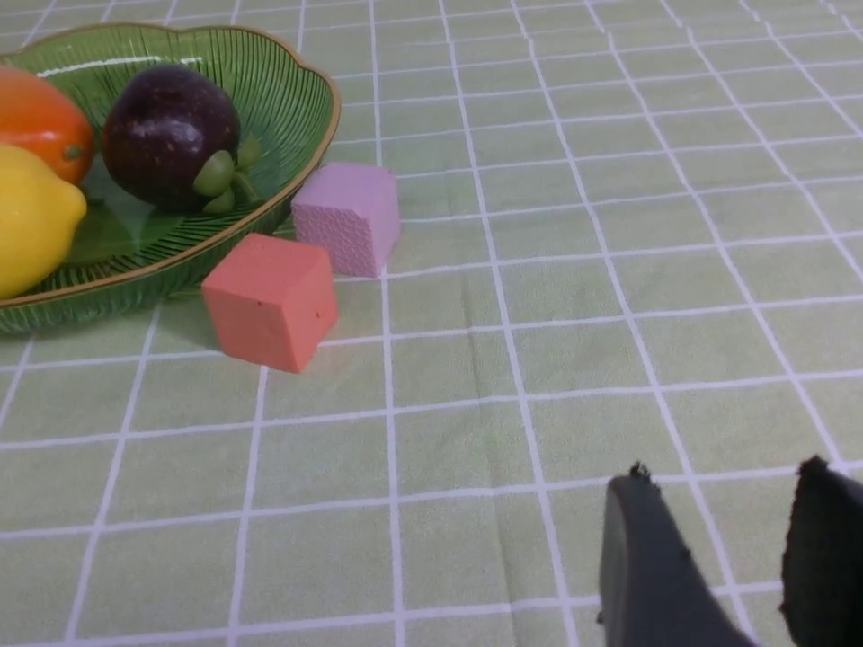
Before I do anything, I need to know how wide the dark purple fruit is. -> I'd estimate 63 millimeters.
